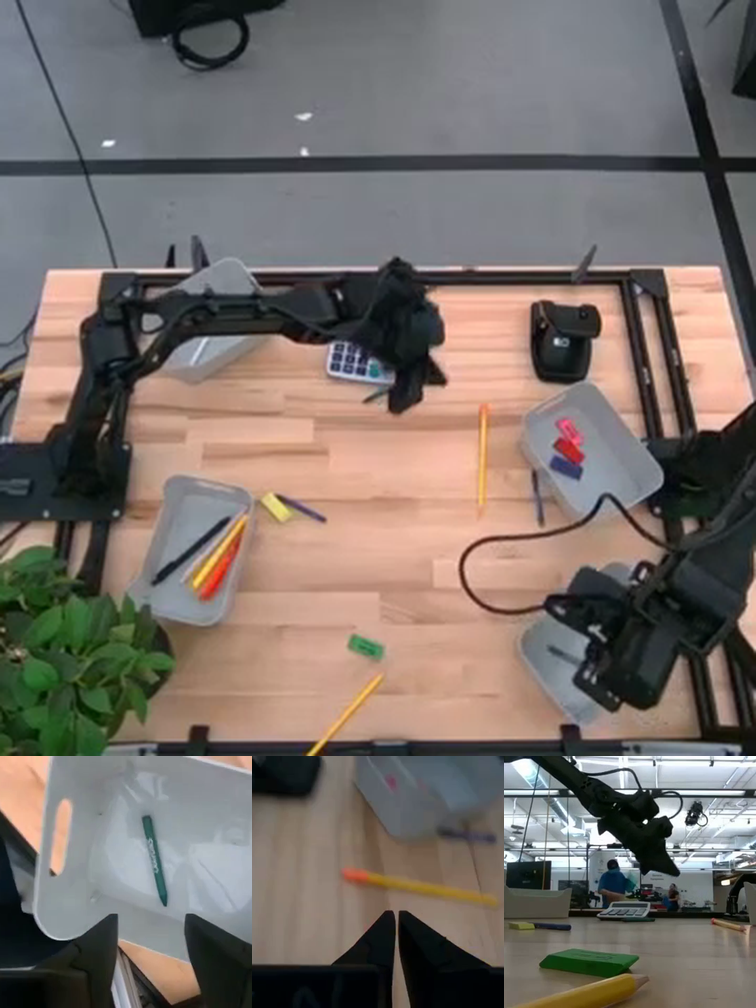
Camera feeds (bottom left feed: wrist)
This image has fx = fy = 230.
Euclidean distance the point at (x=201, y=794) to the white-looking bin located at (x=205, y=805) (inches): 0.4
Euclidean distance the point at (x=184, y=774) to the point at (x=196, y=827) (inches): 1.7
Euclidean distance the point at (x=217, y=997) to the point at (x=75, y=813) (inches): 6.0
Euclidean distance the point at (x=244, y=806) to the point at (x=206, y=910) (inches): 3.9
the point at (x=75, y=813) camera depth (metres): 0.175
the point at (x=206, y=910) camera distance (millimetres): 216
